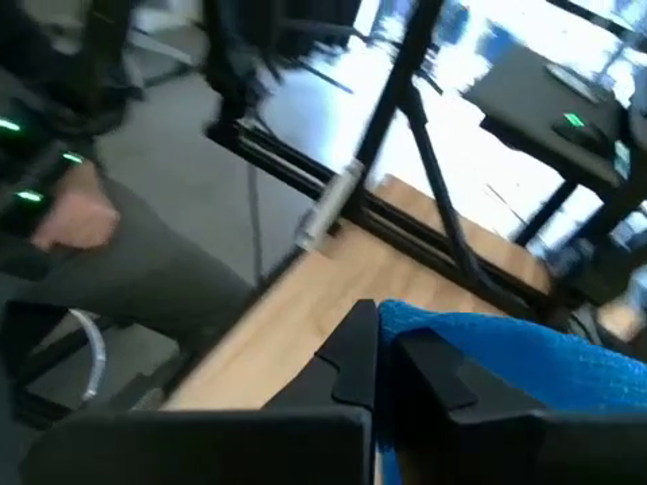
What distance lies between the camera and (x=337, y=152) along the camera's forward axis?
222.3 cm

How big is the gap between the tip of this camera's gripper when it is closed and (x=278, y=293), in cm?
46.3

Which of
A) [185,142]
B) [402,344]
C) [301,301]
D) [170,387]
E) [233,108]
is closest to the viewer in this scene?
[402,344]

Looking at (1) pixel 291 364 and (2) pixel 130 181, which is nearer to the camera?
(1) pixel 291 364

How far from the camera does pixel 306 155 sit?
2.512ft

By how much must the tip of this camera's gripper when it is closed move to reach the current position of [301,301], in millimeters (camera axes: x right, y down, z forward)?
(-42, 57, 456)

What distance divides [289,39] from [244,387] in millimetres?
2503

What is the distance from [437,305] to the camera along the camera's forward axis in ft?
2.06

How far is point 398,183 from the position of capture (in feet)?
2.62

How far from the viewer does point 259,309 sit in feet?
1.76

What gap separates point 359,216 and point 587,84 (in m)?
0.83

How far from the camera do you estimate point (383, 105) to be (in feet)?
1.89

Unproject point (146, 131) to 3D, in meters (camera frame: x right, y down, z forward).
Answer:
(-0.773, -0.487, 1.929)

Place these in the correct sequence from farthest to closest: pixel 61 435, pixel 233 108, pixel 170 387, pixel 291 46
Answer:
pixel 291 46 > pixel 233 108 > pixel 170 387 > pixel 61 435

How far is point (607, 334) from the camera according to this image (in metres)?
0.65

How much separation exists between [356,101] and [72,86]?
7.750 feet

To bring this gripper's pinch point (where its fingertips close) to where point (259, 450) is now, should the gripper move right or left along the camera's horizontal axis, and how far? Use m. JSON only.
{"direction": "left", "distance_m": 0.020}

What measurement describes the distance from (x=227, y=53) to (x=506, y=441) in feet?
2.26

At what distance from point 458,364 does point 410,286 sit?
579 mm

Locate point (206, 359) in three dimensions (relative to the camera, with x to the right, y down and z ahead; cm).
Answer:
(-12.5, 12.6, 47.3)

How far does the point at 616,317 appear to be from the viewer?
2.271 feet

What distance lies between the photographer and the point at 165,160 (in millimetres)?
1830

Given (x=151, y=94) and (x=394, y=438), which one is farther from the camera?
(x=151, y=94)

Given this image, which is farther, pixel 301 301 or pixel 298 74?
pixel 298 74

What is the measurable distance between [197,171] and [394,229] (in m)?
1.33

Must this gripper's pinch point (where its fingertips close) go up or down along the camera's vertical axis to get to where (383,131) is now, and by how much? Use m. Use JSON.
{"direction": "up", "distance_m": 0.172}

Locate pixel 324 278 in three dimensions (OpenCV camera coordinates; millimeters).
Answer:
(2, 49, 602)
